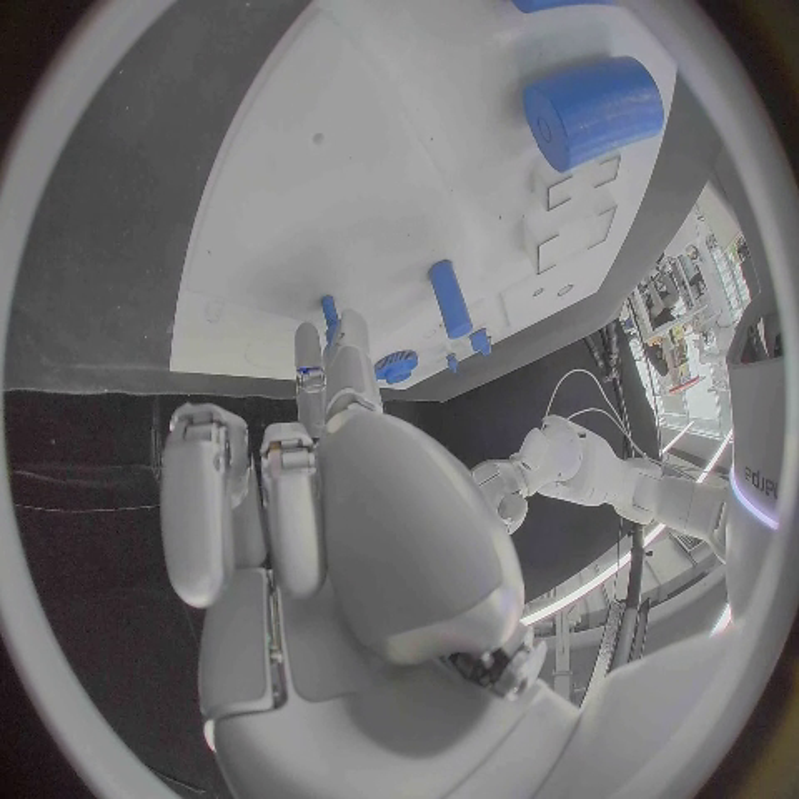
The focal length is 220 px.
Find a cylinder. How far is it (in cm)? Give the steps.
Location: (456, 317)
Opposite edges: (438, 264), (462, 335)
Size in pixels = sqrt((462 - 438)^2 + (335 - 264)^2) = 75 px
Physical size ≈ 4.0 cm
Depth = focal length * physical size / size in pixels = 220 * 4.0 / 75 = 11.7 cm
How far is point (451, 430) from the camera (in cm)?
89.6
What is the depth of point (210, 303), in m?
0.107
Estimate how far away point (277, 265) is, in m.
0.105
